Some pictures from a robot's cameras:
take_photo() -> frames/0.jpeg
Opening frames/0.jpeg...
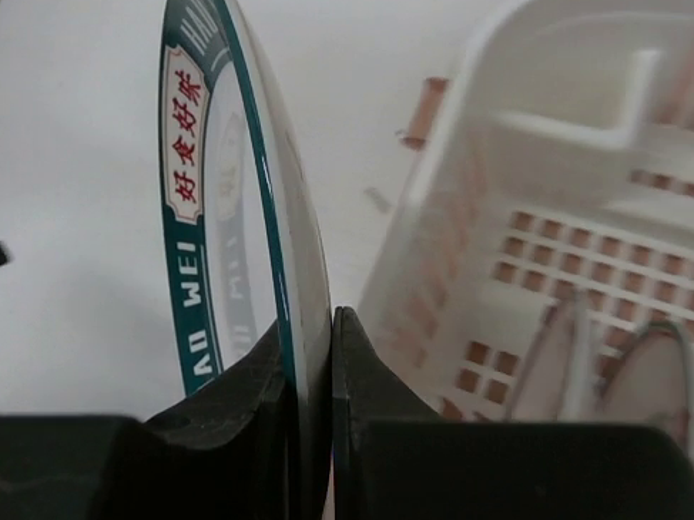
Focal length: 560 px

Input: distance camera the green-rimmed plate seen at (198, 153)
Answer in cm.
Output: about 22.7 centimeters
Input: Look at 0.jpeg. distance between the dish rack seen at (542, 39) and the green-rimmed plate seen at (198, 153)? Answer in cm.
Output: about 21.1 centimeters
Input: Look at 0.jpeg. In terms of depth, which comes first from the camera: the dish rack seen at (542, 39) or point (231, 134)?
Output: point (231, 134)
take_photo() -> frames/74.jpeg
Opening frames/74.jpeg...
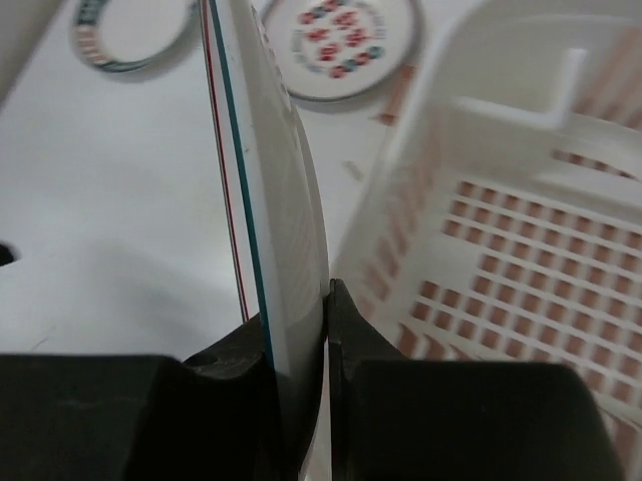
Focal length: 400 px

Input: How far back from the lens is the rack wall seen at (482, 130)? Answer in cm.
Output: about 32.8 centimeters
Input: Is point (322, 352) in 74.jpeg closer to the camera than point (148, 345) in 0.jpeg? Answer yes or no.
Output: yes
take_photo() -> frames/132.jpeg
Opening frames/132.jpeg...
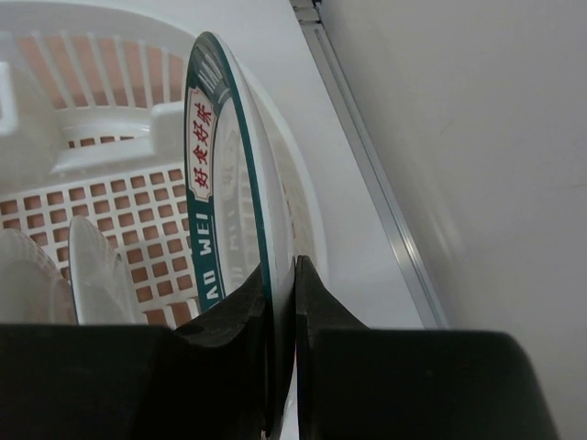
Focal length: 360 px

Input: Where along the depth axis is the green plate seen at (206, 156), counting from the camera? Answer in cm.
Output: about 23.1 centimeters
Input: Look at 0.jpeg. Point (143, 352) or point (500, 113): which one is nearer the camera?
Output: point (500, 113)
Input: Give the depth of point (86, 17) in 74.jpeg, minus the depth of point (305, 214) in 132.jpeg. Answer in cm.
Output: 26.0 centimeters
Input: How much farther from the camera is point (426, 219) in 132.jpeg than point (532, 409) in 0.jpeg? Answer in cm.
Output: 14.5 centimeters
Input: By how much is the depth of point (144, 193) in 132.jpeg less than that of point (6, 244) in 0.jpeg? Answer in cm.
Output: 13.4 centimeters
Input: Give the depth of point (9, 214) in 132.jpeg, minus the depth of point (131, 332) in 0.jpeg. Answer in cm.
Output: -11.7 centimeters
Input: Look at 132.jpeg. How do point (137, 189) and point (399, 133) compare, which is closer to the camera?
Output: point (137, 189)
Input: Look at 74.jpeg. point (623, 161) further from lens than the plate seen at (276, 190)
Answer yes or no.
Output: yes
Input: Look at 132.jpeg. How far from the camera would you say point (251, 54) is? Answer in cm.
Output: about 54.5 centimeters
